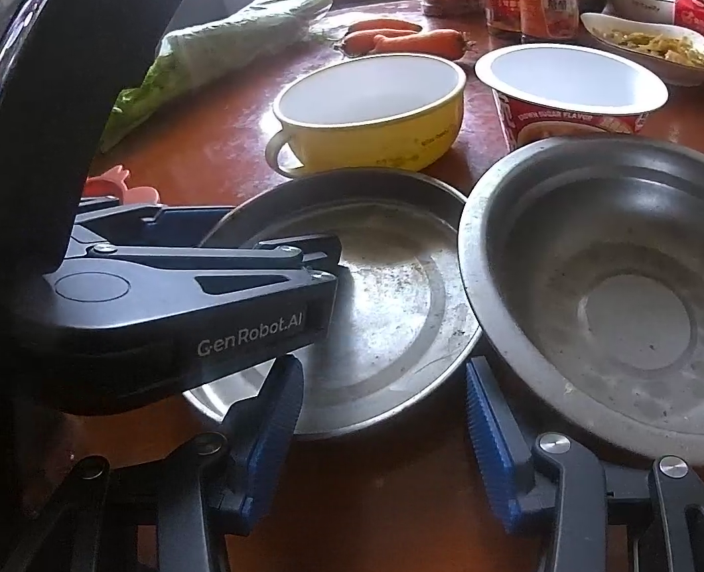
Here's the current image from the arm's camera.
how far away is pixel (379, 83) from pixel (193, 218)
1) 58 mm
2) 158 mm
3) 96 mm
2
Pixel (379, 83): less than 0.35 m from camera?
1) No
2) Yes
2
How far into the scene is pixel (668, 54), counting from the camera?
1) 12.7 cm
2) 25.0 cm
2
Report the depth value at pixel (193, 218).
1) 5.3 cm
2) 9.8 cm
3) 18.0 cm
3
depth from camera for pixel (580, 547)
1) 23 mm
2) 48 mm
2
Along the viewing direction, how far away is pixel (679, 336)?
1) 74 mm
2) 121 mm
2
